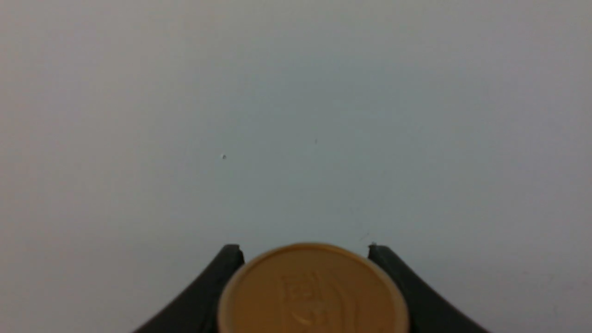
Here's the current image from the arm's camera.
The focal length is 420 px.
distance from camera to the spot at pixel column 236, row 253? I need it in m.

It's about 0.109 meters away.

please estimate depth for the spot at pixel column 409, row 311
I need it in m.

Estimated at 0.082 meters.

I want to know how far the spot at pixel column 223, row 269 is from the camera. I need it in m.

0.098 meters from the camera.

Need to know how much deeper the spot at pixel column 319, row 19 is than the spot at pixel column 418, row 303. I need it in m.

0.151 meters more distance.

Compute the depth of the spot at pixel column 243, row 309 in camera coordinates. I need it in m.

It's 0.080 meters away.

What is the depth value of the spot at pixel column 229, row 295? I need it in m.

Estimated at 0.083 meters.

